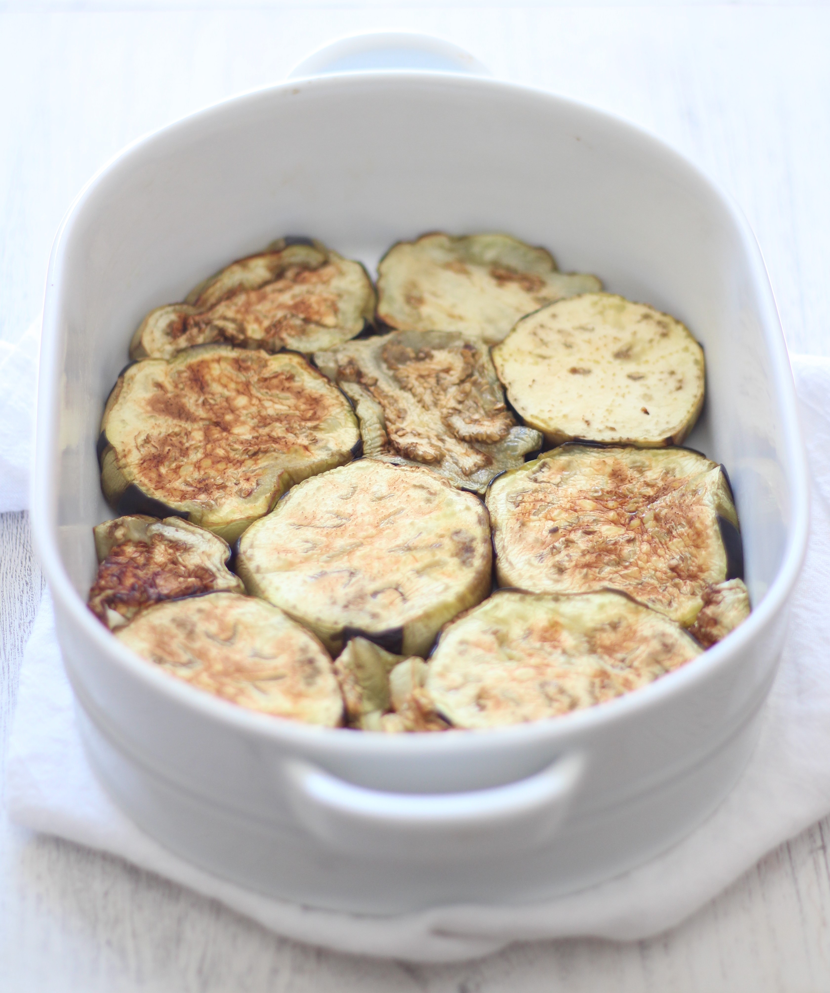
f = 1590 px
real length of the pale eggplant slice at (x=550, y=655): 0.07 m.
the baking dish handle at (x=432, y=813) range from camera: 0.37 m.
the pale eggplant slice at (x=550, y=655) / the baking dish handle at (x=432, y=813) distance: 0.08 m.
lens-to-pale eggplant slice at (x=550, y=655) distance: 0.43 m.
